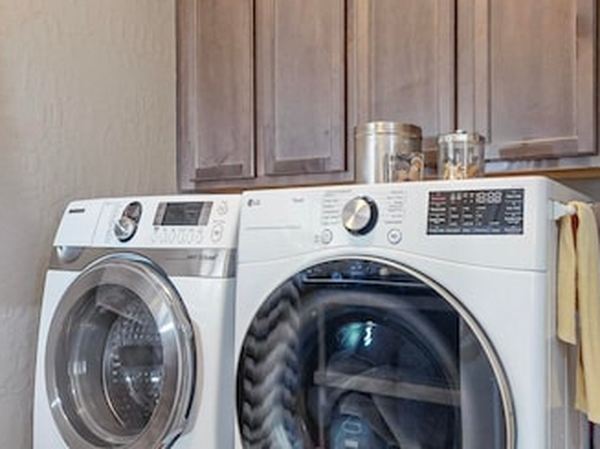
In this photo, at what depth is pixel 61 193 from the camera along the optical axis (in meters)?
1.83

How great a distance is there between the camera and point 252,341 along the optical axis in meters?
1.25

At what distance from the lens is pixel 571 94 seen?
1.55 m

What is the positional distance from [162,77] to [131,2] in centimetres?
28

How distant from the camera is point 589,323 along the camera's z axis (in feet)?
3.71

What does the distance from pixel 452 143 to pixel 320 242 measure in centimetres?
47

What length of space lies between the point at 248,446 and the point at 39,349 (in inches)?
27.1

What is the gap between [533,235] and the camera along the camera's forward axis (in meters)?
1.02

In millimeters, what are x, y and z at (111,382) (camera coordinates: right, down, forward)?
(-508, 423, 1552)

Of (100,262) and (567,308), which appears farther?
(100,262)

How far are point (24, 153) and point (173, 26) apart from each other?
33.2 inches

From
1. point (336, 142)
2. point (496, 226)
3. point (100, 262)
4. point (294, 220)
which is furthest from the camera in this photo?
point (336, 142)

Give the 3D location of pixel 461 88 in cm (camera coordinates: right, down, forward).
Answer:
(43, -37, 169)

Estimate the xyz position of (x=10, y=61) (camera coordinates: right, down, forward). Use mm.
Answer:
(-835, -468, 1685)

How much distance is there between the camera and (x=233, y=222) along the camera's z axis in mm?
1376

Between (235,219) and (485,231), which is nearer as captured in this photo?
(485,231)

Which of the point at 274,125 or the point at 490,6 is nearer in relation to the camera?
the point at 490,6

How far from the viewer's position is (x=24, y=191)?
1.71m

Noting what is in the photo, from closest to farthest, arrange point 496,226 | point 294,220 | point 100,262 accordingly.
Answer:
point 496,226
point 294,220
point 100,262

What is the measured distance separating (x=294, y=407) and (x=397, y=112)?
94 cm

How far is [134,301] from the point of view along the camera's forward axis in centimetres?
147

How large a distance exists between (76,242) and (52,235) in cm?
25

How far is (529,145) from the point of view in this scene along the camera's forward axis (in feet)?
5.24
